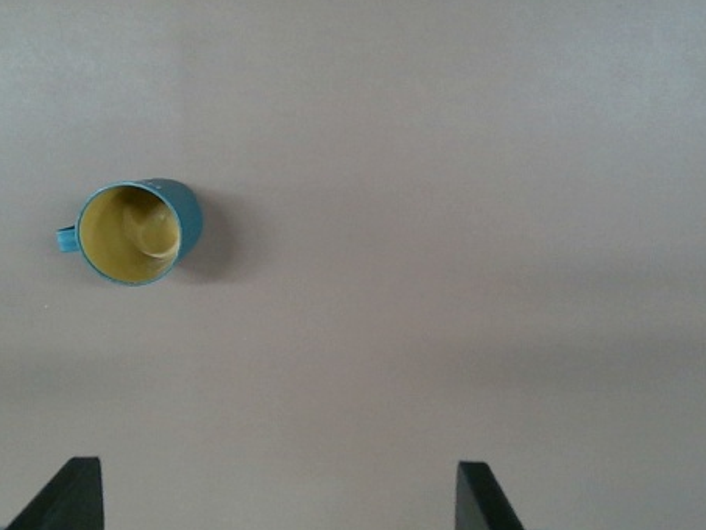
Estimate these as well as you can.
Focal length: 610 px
Query: What depth would a depth sensor at the camera report for pixel (410, 248), in cm?
Result: approximately 56.1 cm
Query: Find the distance between pixel (390, 295) and the camera. Measure in cm.
Result: approximately 56.9 cm
Query: Please report the distance between the lens and pixel (494, 181). Measure in cm.
Result: approximately 55.1 cm
Query: For this image, determine the depth of pixel (680, 251). Measure in cm.
Result: approximately 57.0 cm
Query: the depth at pixel (619, 91), in cm?
Result: approximately 53.9 cm
Query: What's the depth to pixel (123, 247), in cm?
Result: approximately 53.0 cm
Query: Tell me the distance from the viewpoint to pixel (349, 21). Measure in cm.
Result: approximately 51.9 cm
